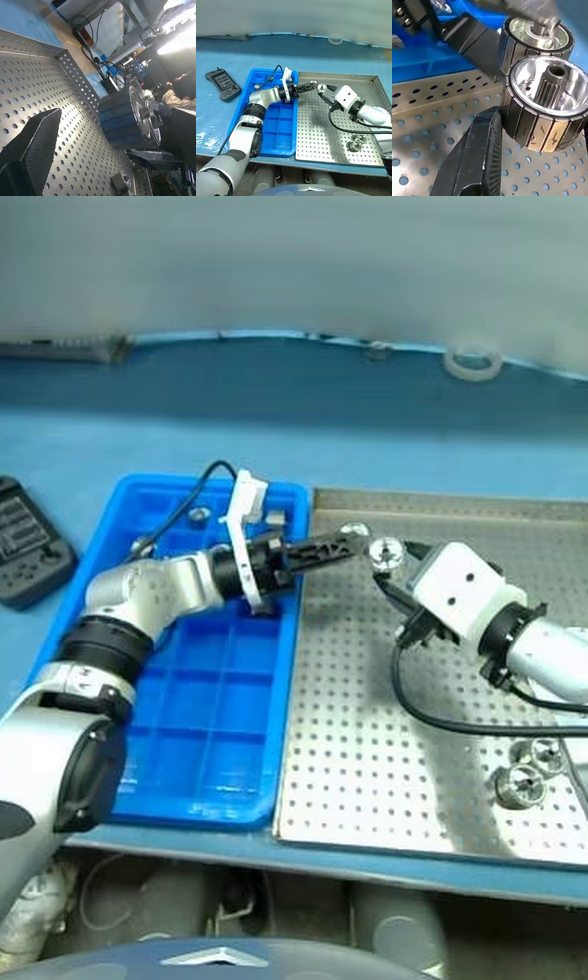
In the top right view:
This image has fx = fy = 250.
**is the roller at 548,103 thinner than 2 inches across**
Yep.

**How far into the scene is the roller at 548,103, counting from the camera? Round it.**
0.09 meters.

